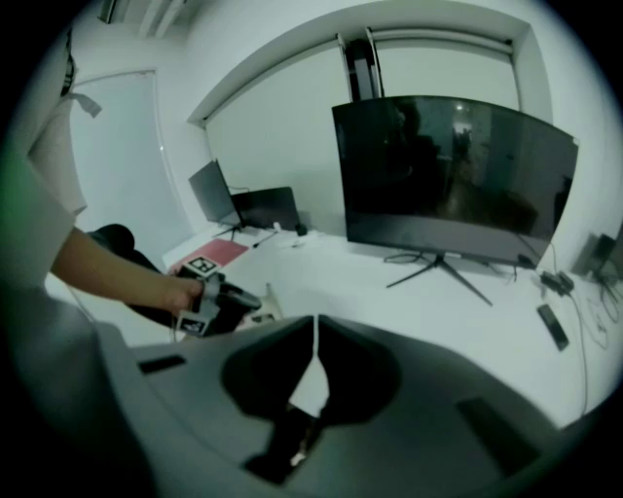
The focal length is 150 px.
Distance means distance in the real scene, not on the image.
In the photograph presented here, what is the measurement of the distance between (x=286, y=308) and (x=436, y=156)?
1.680ft

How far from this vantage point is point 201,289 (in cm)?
22.9

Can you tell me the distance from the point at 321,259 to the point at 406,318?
1.140 feet

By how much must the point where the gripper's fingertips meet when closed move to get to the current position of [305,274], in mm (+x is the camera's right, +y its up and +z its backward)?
(-28, -49, -392)

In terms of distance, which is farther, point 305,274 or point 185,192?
point 185,192

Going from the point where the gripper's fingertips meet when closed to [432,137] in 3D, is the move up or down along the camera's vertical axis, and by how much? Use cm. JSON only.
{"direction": "up", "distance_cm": 26.3}

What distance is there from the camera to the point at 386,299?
14.27 inches

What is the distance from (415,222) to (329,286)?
0.30 m

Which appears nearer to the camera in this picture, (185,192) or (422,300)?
(422,300)

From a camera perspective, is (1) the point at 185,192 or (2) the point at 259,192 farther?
(1) the point at 185,192

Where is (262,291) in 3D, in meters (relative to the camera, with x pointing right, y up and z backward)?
(-0.175, -0.153, -0.458)

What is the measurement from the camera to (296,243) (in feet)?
2.21

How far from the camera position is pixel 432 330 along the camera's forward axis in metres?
0.26

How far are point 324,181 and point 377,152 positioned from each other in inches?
20.21

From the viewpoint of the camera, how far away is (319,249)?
621 mm

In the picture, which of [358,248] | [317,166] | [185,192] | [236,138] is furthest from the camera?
[185,192]

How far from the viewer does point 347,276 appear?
46.1 cm

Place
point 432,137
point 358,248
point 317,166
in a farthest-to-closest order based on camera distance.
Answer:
1. point 317,166
2. point 358,248
3. point 432,137

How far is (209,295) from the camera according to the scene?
0.23 meters

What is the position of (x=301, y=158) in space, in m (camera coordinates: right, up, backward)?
(-0.078, 0.485, -0.746)

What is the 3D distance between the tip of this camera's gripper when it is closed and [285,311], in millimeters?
313

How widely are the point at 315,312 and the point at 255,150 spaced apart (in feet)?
3.39

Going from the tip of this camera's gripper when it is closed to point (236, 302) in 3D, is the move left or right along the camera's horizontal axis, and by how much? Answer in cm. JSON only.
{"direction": "left", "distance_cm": 16.5}

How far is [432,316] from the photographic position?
28.6 centimetres

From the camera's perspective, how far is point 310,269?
51.9 centimetres

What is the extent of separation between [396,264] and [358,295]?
0.626 ft

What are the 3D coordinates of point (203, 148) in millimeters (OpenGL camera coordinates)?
(-1033, 901, -1023)
